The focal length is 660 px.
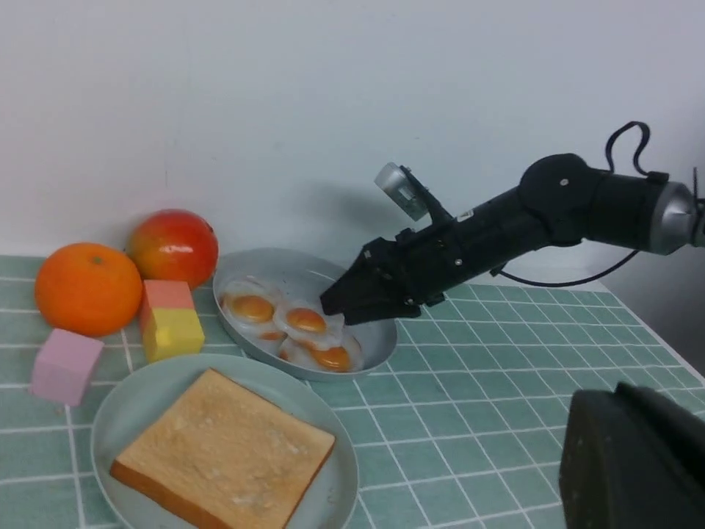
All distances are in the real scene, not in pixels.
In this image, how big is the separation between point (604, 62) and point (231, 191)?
435 millimetres

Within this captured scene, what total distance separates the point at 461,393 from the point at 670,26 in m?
0.474

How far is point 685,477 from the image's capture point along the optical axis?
8.9 centimetres

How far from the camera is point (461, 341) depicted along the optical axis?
2.589ft

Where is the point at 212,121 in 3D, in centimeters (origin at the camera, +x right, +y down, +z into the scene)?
(-12.3, -12.6, 58.8)

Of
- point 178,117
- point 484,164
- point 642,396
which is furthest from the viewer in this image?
point 484,164

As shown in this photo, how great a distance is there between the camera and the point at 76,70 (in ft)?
1.690

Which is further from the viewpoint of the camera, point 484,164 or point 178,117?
point 484,164

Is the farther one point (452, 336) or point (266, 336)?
point (452, 336)

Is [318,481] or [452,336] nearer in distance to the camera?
[318,481]

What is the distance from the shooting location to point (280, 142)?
2.066 ft

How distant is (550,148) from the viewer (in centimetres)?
78.8

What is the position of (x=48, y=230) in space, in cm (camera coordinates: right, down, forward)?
(-26.5, -3.0, 58.5)

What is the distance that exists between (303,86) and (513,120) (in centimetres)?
25.8

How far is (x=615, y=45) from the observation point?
73.1 centimetres

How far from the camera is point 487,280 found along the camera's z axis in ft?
3.147

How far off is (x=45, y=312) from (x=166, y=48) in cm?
22.7

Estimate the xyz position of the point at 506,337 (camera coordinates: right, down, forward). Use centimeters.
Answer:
(19.5, 9.3, 83.8)

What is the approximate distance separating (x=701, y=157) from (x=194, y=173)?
704 mm

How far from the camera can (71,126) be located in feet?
1.771

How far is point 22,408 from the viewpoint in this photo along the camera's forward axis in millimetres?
458

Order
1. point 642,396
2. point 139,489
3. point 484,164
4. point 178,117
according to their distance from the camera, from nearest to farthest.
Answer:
point 642,396 → point 139,489 → point 178,117 → point 484,164

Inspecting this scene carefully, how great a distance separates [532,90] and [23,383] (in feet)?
1.853
